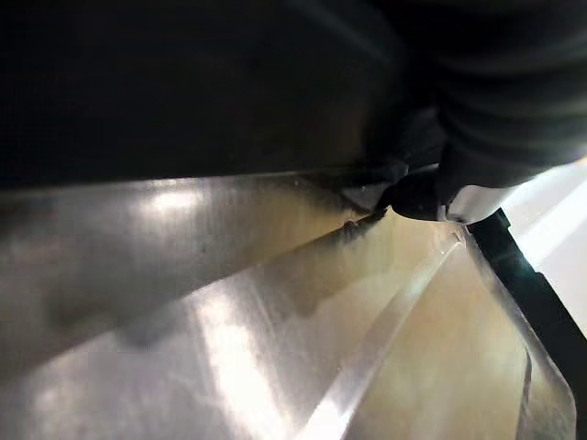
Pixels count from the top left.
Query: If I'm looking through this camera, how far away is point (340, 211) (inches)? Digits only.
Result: 3.3
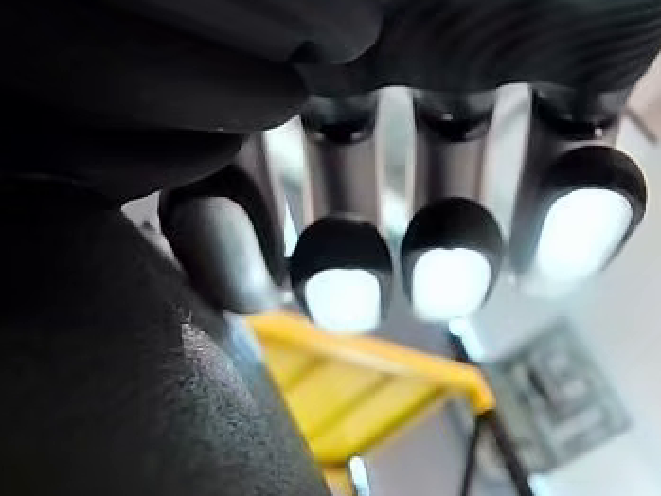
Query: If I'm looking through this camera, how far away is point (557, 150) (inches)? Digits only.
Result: 4.0
